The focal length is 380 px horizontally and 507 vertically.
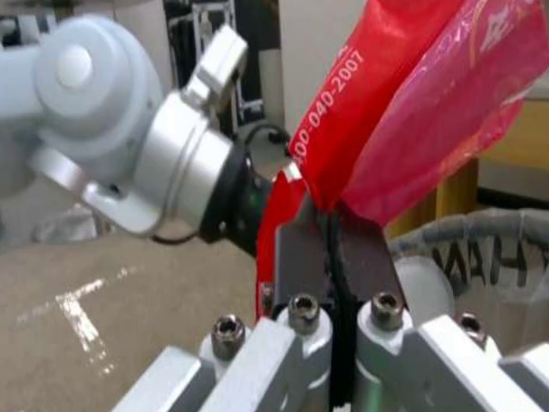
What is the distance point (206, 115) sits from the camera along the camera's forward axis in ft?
1.02

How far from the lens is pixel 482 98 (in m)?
0.11

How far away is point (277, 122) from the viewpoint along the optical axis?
8.832ft

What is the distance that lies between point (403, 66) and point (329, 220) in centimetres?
3.8

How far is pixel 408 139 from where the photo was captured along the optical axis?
0.11m

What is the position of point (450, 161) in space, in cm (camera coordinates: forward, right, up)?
(12.0, 5.7, 1.1)

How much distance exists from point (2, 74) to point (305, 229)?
27.8cm

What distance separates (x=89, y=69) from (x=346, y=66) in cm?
22.7

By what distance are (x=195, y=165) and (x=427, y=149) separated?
8.43 inches

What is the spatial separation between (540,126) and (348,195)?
0.98 metres

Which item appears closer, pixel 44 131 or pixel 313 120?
pixel 313 120

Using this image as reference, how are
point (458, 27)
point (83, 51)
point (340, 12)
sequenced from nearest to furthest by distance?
point (458, 27) < point (83, 51) < point (340, 12)

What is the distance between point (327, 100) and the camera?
0.11 meters

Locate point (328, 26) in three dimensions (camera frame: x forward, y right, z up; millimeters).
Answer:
(1947, 275, 689)

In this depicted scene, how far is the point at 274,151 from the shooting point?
2.44 metres

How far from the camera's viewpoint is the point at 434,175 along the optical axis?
0.393 feet

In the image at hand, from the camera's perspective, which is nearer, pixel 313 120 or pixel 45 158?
pixel 313 120

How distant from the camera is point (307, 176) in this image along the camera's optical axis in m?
0.11

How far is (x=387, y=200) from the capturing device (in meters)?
0.12

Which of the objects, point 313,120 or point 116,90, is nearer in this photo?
point 313,120

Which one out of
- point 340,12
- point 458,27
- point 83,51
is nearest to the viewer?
point 458,27

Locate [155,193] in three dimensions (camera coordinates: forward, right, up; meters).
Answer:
(0.297, -0.093, 0.007)

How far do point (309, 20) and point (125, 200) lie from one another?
1.90 meters
